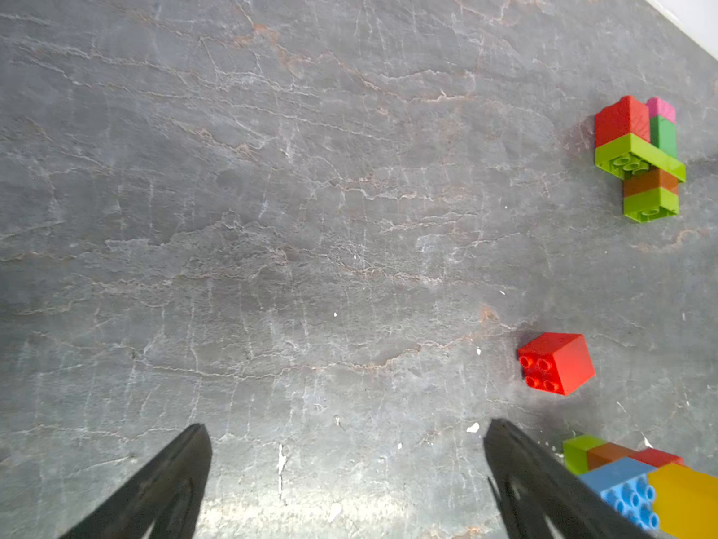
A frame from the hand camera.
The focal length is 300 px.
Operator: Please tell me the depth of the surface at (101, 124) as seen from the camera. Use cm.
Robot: 16.1 cm
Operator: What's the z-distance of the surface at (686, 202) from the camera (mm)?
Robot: 398 mm
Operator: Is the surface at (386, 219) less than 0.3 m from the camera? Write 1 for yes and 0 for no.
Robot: 1
